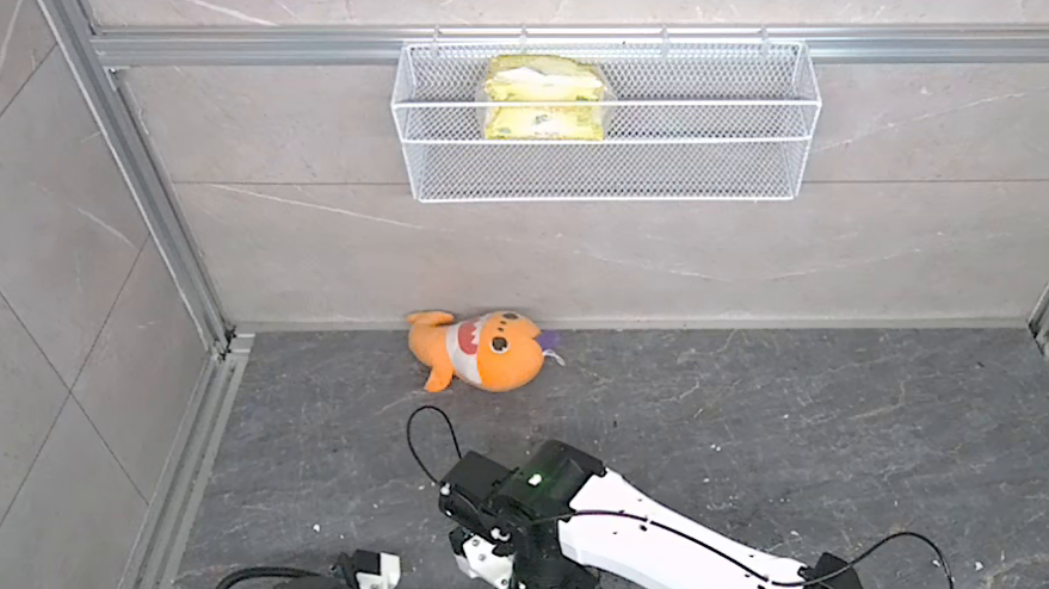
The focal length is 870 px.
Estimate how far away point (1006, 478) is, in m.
1.072
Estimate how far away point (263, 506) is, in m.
1.050
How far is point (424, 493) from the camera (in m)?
1.064
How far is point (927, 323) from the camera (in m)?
1.259
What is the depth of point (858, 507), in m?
1.049
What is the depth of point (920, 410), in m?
1.148
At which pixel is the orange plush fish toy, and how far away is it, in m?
(500, 352), 1.084 m
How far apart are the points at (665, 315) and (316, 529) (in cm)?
56.8
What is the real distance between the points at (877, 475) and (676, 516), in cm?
52.2
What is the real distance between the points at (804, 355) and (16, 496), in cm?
94.1
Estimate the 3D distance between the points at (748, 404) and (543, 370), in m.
0.275
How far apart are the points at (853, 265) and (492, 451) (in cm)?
55.5
